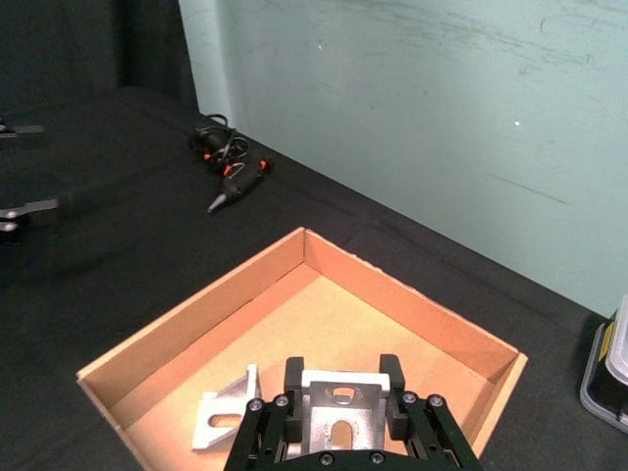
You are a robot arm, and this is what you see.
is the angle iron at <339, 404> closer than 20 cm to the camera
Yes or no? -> Yes
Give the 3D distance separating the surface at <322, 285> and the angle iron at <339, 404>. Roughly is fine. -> Close to 20 cm.
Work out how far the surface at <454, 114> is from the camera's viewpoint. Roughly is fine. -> Depth: 63 cm.
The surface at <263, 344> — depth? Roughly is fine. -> Close to 29 cm.
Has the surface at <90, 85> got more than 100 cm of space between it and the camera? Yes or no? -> No
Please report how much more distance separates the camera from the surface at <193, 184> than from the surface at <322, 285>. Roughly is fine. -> The surface at <193, 184> is 12 cm farther back.
